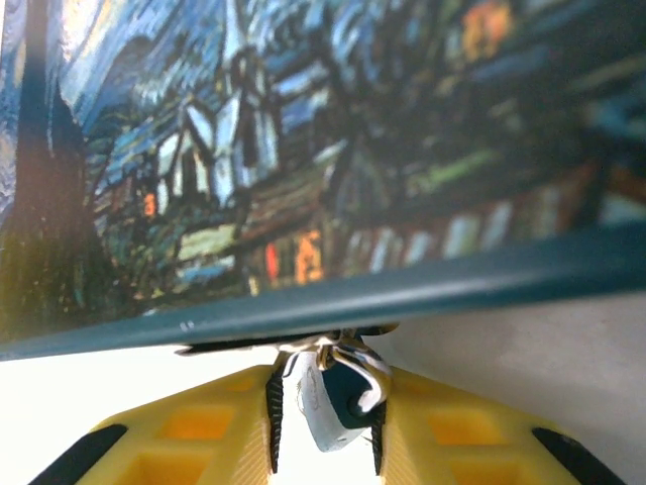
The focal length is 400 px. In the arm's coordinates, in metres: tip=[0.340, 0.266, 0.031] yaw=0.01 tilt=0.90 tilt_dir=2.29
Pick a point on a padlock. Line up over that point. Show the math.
Padlock: pixel (338, 399)
Going straight down, the gripper lands at: (326, 384)
Gap right in the picture ≈ 0.009 m
Gap up in the picture ≈ -0.001 m
Picture right, in the arm's axes = (cos(yaw), sin(yaw)) = (cos(0.01), sin(0.01)) = (1.000, 0.010)
Picture up, in the arm's axes = (-sin(yaw), cos(yaw)) = (-0.010, 1.000)
Move = gap right * picture right + gap up * picture up = 0.009 * (1.000, 0.010) + (-0.001) * (-0.010, 1.000) = (0.009, -0.001) m
Target = tip + move = (0.340, 0.266) + (0.009, -0.001) = (0.349, 0.265) m
Length of the move = sqrt(0.009^2 + (-0.001)^2) = 0.009 m
Already lined up (within 0.02 m)? 0.009 < 0.02, so yes
